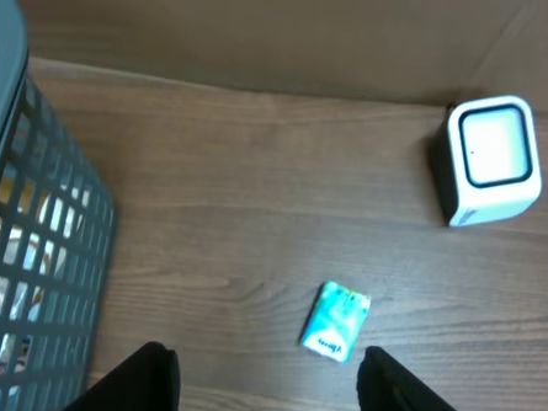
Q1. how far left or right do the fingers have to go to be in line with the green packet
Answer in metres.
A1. right 0.08

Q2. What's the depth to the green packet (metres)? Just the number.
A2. 0.42

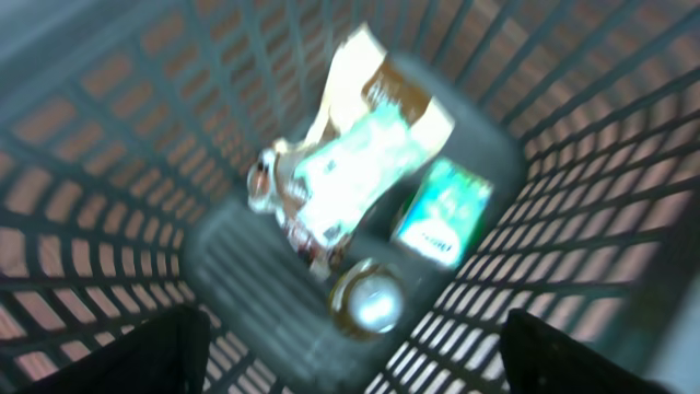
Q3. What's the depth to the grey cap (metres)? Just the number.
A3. 0.20

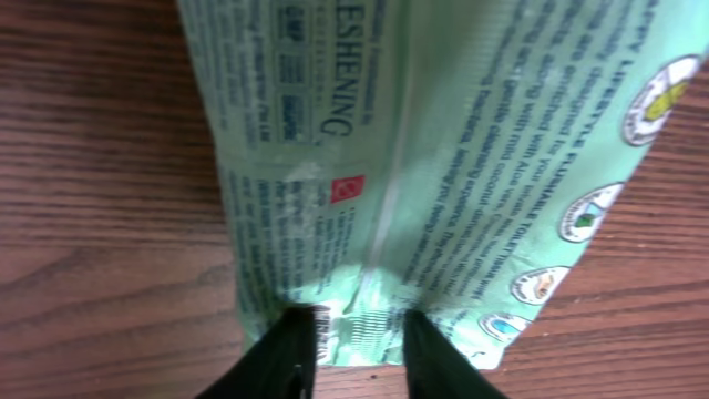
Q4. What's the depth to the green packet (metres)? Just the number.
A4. 0.07

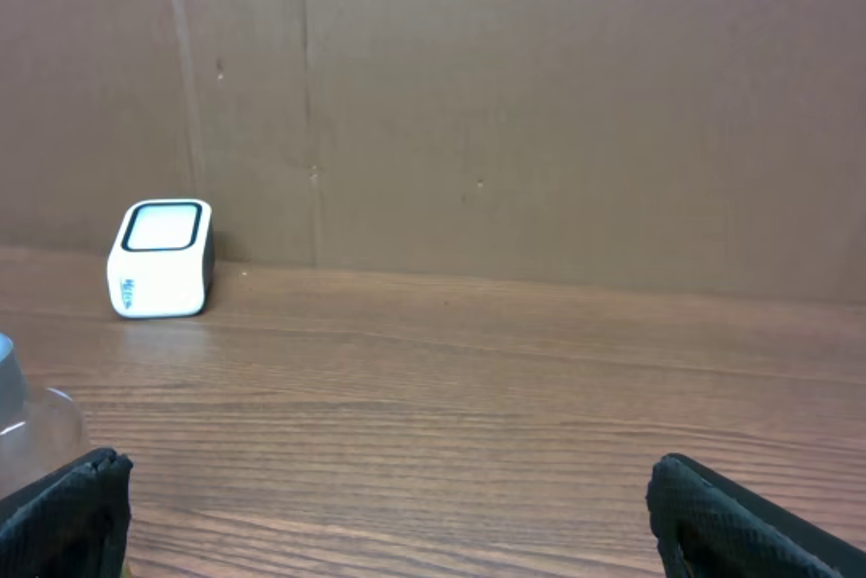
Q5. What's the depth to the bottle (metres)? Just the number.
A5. 0.18

